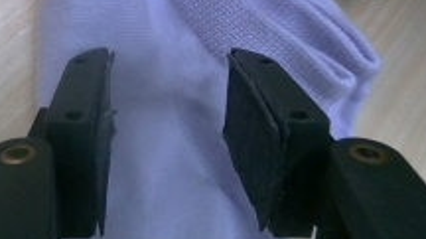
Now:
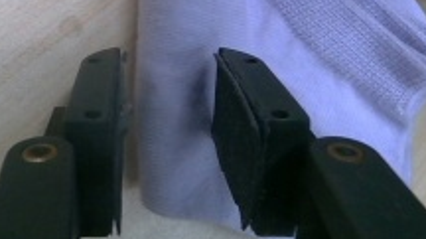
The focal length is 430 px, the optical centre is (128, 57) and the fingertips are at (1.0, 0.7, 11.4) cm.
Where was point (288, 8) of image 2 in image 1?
[199, 24]
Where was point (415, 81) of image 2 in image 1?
[328, 93]
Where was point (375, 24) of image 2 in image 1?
[287, 36]
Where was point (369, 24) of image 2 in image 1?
[282, 36]
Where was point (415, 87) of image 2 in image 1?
[330, 97]
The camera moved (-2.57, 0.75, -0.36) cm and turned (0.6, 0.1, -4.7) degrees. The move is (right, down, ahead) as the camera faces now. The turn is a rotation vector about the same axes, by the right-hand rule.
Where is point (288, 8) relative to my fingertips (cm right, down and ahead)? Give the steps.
In image 1: (199, 24)
Lens distortion: small
With the camera's turn undone = (199, 24) rotated by (-0.6, -0.1, 4.7) degrees = (200, 34)
Disparity in x = 200 − 288 = -88 px
Pixels from centre = 200 − 128 = 72 px
Depth = (focal length × move right − pixels from centre × move ahead) / disparity = (430 × (-2.57) − 72 × (-0.36)) / (-88) = (-1105.1 − (-25.92)) / (-88) = -1079.18 / (-88) = 12.3 cm
Right of the camera = (x − centre x) × depth / focal length = (288 − 128) × 12.3 / 430 = 4.6 cm
Down from the camera = (y − centre y) × depth / focal length = (8 − 57) × 12.3 / 430 = -1.4 cm
Offset = (right, down, depth) − fingertips = (4.6, -1.4, 12.3) − (1.0, 0.7, 11.4) = (3.6, -2.1, 0.9) cm
If I closed now, would that point be between the fingertips? no
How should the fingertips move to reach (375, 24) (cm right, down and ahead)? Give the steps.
In image 1: (287, 36)
Lens distortion: small
With the camera's turn undone = (287, 36) rotated by (-0.6, -0.1, 4.7) degrees = (287, 54)
Disparity in x = 287 − 375 = -88 px
Pixels from centre = 287 − 128 = 159 px
Depth = (focal length × move right − pixels from centre × move ahead) / disparity = (430 × (-2.57) − 159 × (-0.36)) / (-88) = (-1105.1 − (-57.24)) / (-88) = -1047.86 / (-88) = 11.9 cm
Right of the camera = (x − centre x) × depth / focal length = (375 − 128) × 11.9 / 430 = 6.8 cm
Down from the camera = (y − centre y) × depth / focal length = (24 − 57) × 11.9 / 430 = -0.9 cm
Offset = (right, down, depth) − fingertips = (6.8, -0.9, 11.9) − (1.0, 0.7, 11.4) = (5.8, -1.6, 0.5) cm
If I closed now, would that point be between the fingertips? no
